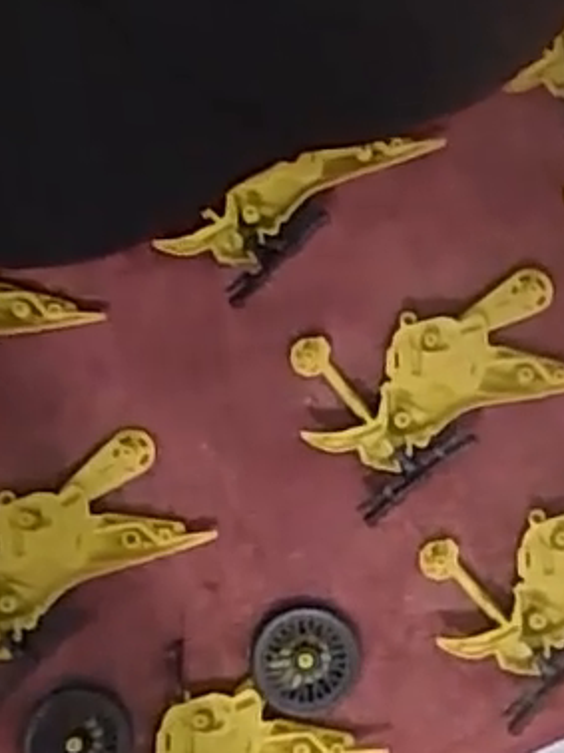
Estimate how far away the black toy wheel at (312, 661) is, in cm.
39.7
